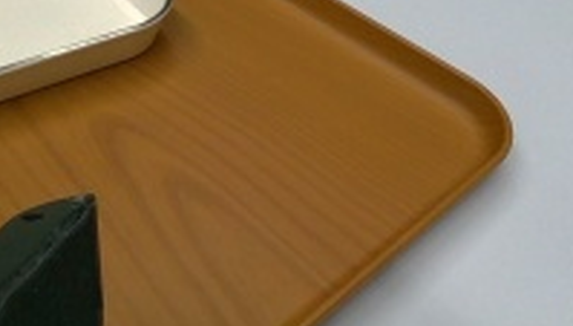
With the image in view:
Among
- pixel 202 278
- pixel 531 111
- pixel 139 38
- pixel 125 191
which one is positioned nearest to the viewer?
pixel 202 278

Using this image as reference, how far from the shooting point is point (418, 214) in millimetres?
216

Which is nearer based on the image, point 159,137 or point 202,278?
point 202,278

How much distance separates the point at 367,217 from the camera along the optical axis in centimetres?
21.2

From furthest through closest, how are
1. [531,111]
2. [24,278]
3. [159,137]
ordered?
[531,111], [159,137], [24,278]

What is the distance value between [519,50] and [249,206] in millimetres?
175

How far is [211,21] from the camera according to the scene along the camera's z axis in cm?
28.3

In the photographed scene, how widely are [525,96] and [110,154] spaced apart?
18.2 cm

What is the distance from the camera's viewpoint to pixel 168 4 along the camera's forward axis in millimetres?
260

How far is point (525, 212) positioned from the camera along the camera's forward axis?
0.23m

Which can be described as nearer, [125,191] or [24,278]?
[24,278]

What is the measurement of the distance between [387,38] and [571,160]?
0.09 metres

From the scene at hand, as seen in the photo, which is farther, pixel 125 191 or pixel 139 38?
pixel 139 38

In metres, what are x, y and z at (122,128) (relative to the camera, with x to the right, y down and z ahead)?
(-0.060, -0.012, 0.228)

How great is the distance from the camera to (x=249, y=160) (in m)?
0.22

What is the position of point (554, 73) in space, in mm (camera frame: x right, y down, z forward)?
(127, -42, 298)

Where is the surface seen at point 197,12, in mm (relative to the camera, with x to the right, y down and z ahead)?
(-41, -68, 287)

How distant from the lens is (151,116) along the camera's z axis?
234 millimetres

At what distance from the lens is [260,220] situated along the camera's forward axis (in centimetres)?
20.5

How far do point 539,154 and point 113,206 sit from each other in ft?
0.55

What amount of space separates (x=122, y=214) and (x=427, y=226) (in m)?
0.10

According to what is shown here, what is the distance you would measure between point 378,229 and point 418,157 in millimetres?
41

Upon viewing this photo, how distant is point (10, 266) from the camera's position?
0.236 ft
